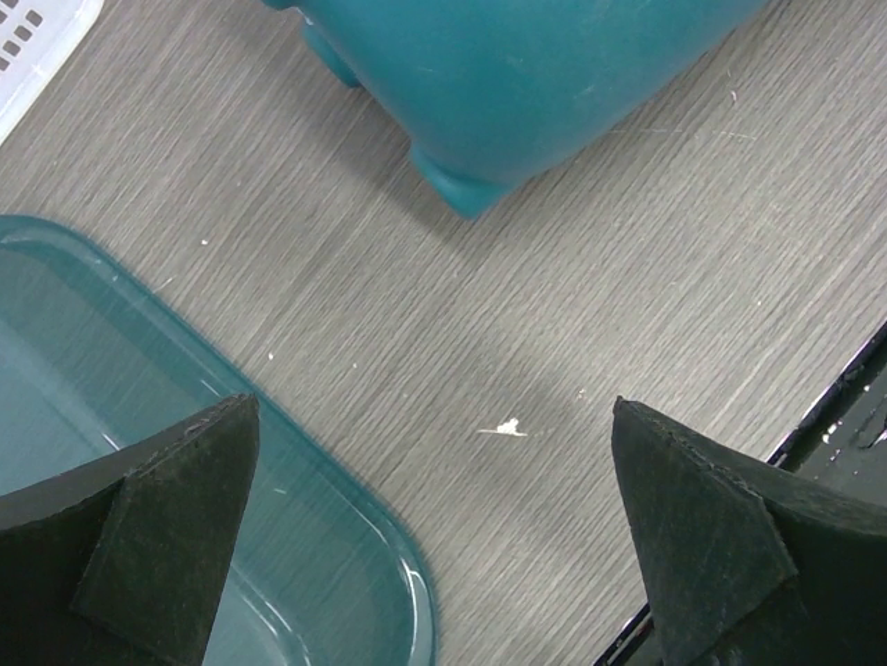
Query: Give me the side offset to the teal plastic tub at x=29, y=361, measured from the fingertips.
Result: 229 millimetres left
Query: If the gripper moves 200 millimetres in the direction it points, is it still short of the teal plastic tub at x=29, y=361, or not? (Y/N)
Result: N
